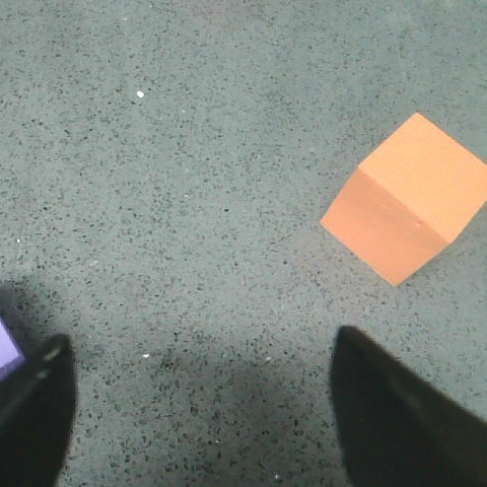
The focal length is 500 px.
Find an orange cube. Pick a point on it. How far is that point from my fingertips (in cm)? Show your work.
Where the fingertips would meet: at (214, 368), depth ≈ 11.7 cm
Orange cube: at (413, 195), depth ≈ 26.1 cm
Forward = object depth − fingertip depth = 26.1 − 11.7 = 14.4 cm
Right of the fingertips ≈ 10.7 cm
Down from the fingertips ≈ -5.1 cm
Straight-line distance = √(forward² + right² + down²) = √(14.4² + 10.7² + (-5.1)²) = 18.7 cm
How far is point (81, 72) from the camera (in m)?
0.344
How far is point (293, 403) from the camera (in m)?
0.263
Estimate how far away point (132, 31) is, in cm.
36.9
